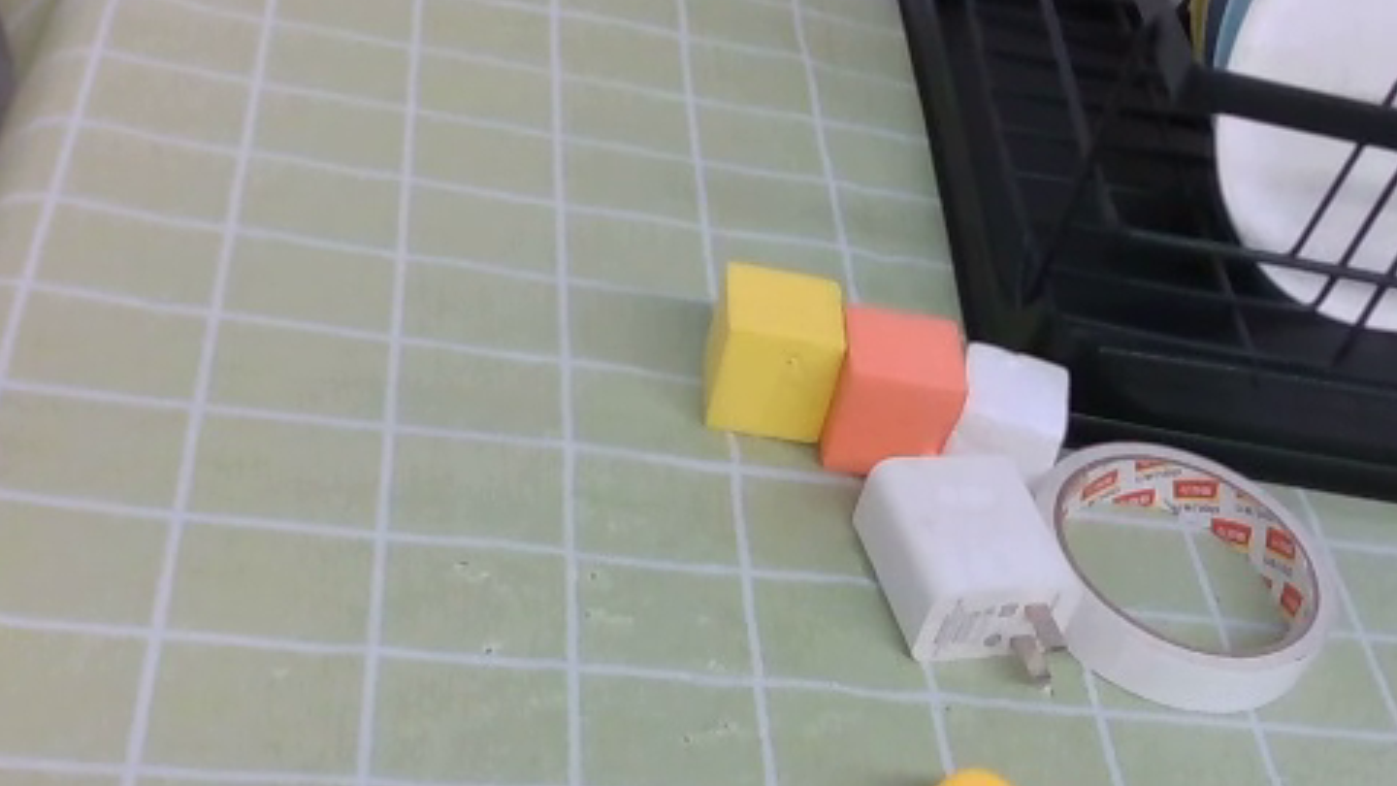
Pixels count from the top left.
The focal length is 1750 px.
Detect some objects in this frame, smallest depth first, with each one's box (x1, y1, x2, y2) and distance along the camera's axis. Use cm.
- small white cube: [853, 454, 1083, 661], 46.9 cm
- yellow block: [704, 262, 847, 442], 49.5 cm
- orange block: [821, 306, 969, 475], 49.6 cm
- small white cube: [946, 344, 1068, 483], 51.5 cm
- white tape roll: [1036, 442, 1333, 713], 54.1 cm

